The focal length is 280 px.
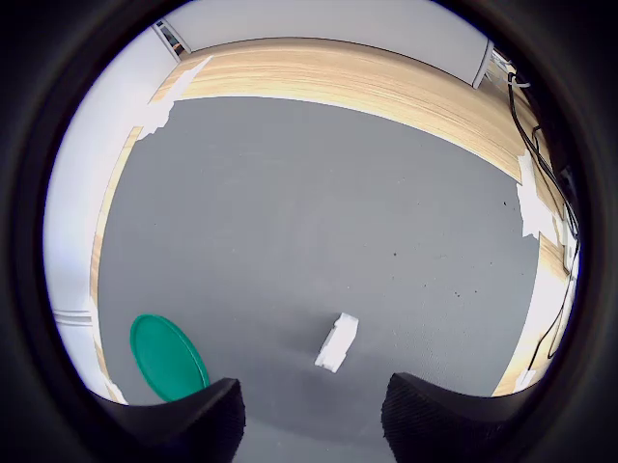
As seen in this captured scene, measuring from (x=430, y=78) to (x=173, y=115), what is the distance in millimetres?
235

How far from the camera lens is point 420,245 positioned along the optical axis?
5.80 inches

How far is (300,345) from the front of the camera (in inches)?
5.80

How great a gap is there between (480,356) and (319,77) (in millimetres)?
241

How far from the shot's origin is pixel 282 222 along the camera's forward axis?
160mm

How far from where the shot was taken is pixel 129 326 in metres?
0.166

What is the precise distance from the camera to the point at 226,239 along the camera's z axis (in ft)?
0.535

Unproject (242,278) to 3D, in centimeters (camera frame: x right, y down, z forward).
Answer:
(-4.1, 2.3, 15.8)

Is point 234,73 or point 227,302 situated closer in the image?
point 227,302

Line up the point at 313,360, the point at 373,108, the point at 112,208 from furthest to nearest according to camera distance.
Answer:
1. the point at 112,208
2. the point at 373,108
3. the point at 313,360

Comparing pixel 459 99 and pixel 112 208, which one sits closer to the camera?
pixel 459 99

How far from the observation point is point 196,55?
0.689 ft

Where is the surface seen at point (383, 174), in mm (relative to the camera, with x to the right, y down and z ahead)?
(43, -39, 157)

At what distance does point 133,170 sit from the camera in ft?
0.617

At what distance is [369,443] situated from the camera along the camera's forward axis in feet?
0.419

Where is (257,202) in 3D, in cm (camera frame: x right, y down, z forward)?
(-3.3, -2.3, 16.4)

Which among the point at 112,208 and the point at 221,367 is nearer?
the point at 221,367

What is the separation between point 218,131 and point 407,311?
0.177m

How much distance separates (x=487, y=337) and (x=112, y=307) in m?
0.316

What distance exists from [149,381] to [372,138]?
265 mm

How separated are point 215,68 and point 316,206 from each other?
7.42 inches

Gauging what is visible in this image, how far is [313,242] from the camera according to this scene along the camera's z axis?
15.6 cm

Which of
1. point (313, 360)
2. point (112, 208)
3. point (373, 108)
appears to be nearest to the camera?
point (313, 360)
